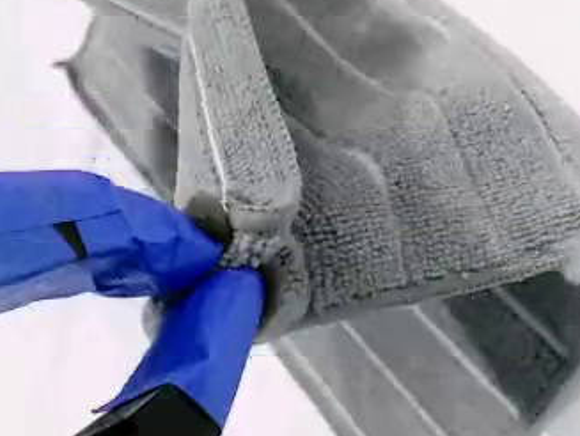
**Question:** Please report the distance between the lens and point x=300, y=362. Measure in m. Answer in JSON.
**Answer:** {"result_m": 0.280}

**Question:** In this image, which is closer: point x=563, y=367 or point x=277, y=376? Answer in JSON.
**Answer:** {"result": "point x=563, y=367"}

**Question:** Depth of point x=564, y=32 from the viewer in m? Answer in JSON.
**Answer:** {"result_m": 0.219}

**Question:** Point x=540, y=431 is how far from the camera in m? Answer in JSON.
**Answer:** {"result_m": 0.219}

